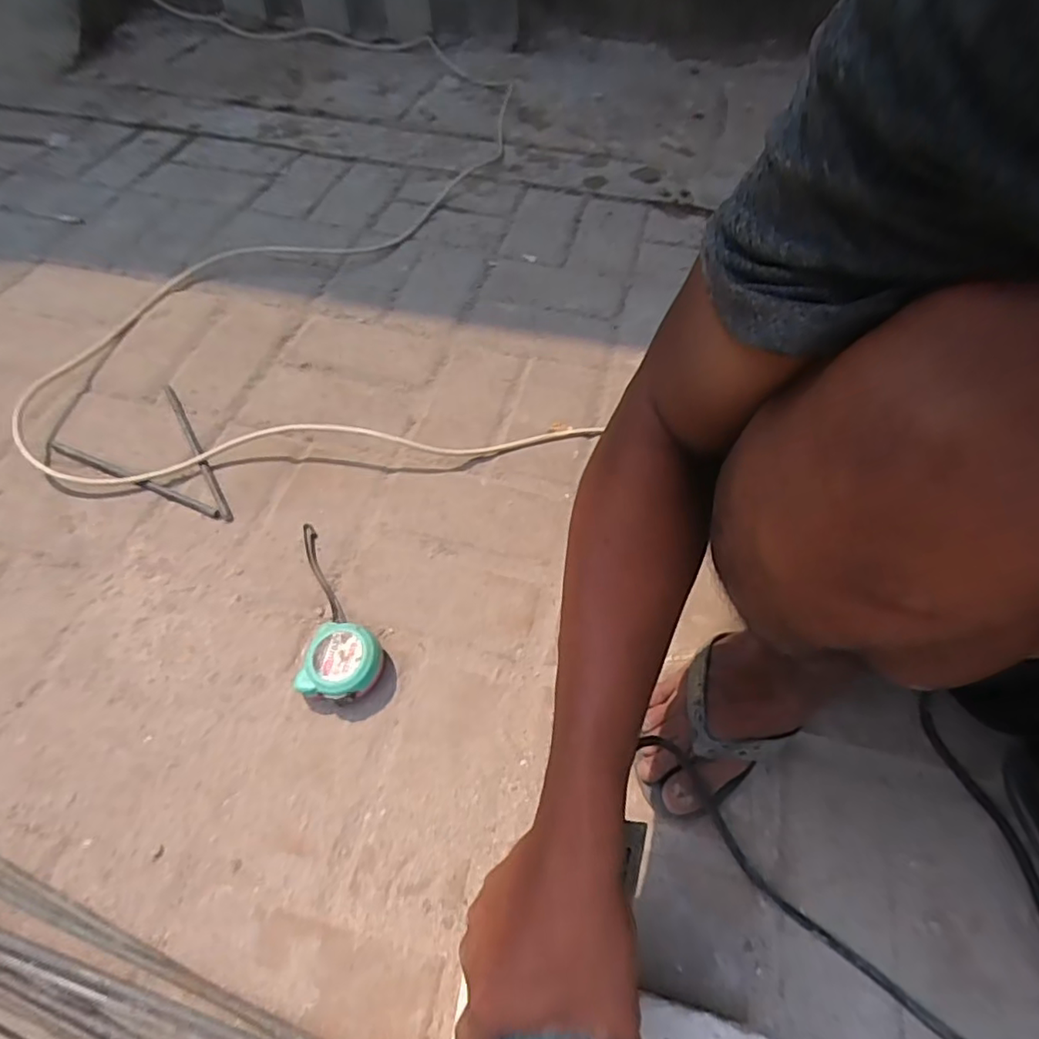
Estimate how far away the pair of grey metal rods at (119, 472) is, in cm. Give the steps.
Edges: (166, 386), (231, 522)
True size ≈ 17.0 cm
Size in the image = √((231 − 166)² + (522 − 386)²) = 151 px
Focal length ≈ 590 px
Distance from the camera = focal length × true size / size in the image = 590 × 17.0 / 151 = 66.4 cm
